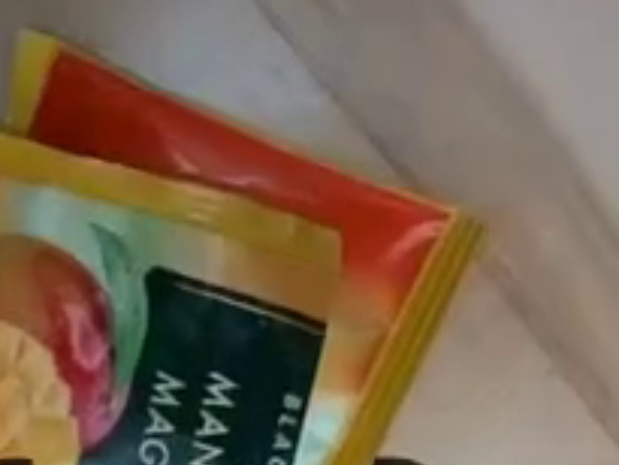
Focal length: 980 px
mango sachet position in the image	<86, 397>
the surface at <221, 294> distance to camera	12.8 centimeters
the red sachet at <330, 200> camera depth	12.8 centimeters
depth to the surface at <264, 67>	13.1 centimeters
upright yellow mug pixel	not visible
